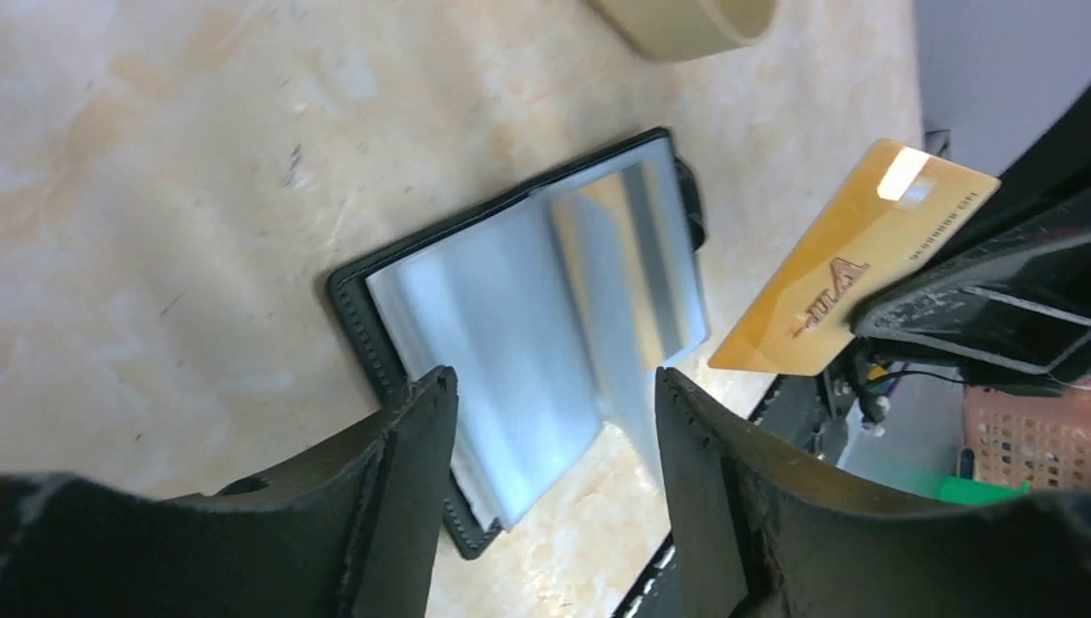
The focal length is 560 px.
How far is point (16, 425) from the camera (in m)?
0.112
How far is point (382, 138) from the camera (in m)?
0.162
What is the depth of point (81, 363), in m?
0.118
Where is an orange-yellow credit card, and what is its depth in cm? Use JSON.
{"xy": [907, 198], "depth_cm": 15.6}
